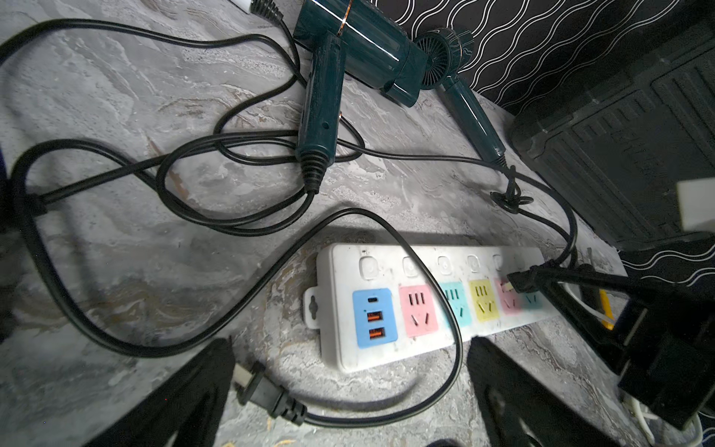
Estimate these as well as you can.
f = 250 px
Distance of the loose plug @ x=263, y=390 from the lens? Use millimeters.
134 mm

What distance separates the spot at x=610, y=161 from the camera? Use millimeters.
403 mm

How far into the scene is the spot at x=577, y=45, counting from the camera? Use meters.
0.456 m

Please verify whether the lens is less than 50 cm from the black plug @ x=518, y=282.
yes

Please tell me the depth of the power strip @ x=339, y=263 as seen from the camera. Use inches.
7.0 in

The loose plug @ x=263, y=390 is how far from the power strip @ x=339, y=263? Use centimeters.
8.0 cm

